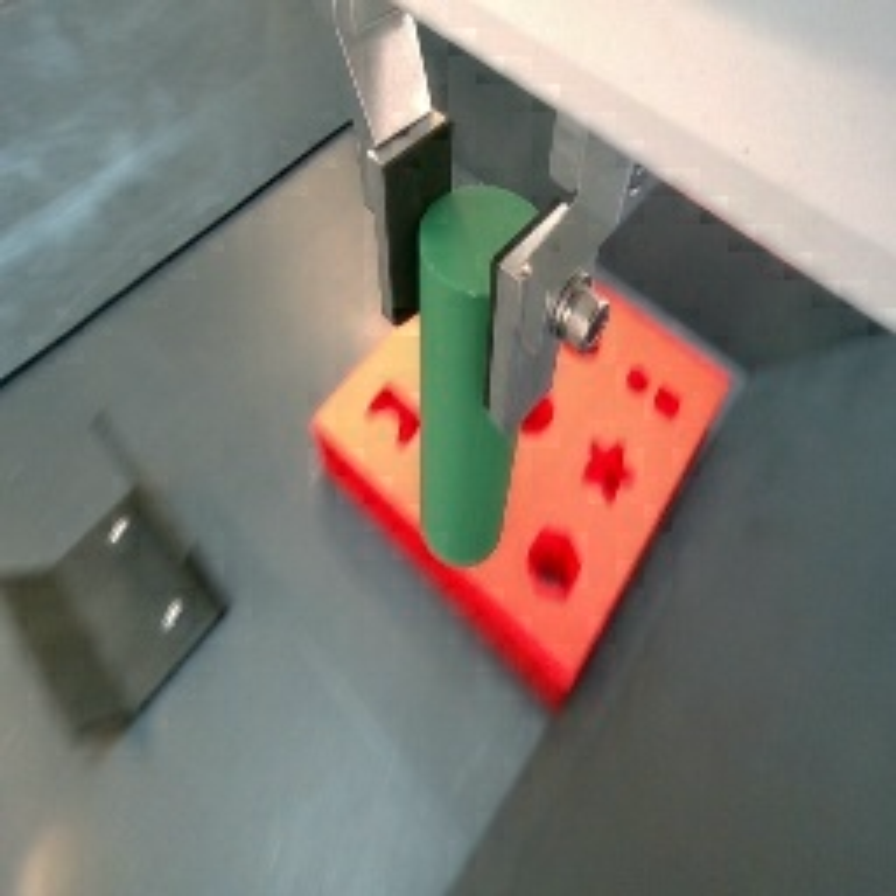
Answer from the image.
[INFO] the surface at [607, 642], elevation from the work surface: 0.02 m
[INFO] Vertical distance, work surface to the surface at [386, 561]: 0.00 m
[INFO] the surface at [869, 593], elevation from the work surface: 0.12 m
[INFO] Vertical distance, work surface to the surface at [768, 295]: 0.06 m
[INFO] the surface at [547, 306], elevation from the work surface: 0.30 m
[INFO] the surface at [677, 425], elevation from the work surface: 0.05 m
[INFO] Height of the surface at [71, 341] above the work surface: 0.00 m
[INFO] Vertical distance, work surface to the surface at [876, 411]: 0.09 m
